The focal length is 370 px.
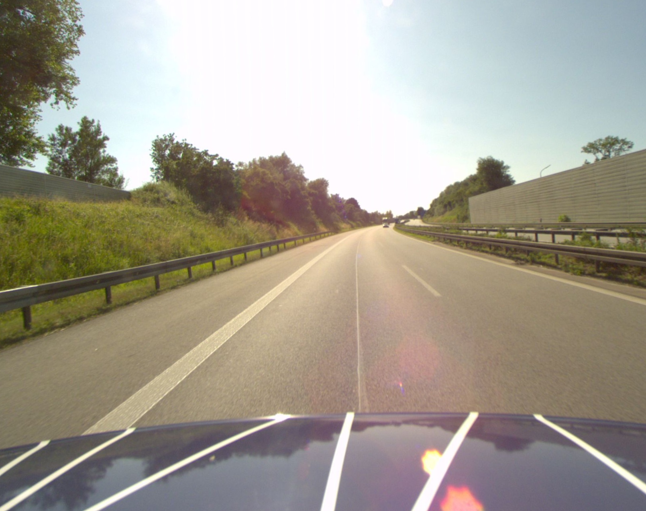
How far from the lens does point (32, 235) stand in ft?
40.0

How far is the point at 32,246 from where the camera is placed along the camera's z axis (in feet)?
39.7

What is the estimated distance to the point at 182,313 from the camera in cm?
759

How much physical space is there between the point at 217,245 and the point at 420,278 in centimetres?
1576

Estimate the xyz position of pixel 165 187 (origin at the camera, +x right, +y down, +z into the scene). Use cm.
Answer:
(-1208, -533, 2910)

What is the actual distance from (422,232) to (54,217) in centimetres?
2901

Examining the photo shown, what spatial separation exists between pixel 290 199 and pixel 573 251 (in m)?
56.2

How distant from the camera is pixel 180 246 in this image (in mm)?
19457

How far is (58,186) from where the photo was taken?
1947cm

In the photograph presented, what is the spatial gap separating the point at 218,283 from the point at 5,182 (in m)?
11.8

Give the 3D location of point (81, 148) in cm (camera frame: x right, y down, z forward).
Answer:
(-3104, -1398, 4904)

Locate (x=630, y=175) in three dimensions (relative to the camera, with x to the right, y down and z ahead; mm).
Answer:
(25353, -6572, 27797)

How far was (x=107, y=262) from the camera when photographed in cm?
1380

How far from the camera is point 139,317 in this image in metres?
7.38

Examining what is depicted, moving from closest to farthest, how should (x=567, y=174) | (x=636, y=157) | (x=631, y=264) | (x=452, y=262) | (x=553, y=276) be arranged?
(x=631, y=264) < (x=553, y=276) < (x=452, y=262) < (x=636, y=157) < (x=567, y=174)

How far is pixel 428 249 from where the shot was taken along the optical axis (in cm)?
2147

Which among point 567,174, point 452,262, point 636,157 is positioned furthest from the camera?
point 567,174

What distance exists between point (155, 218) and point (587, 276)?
2093 cm

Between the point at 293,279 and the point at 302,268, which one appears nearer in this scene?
the point at 293,279

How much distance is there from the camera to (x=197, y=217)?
27.5m

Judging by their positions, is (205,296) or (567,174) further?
(567,174)

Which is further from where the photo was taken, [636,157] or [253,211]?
[253,211]

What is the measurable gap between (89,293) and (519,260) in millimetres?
13477
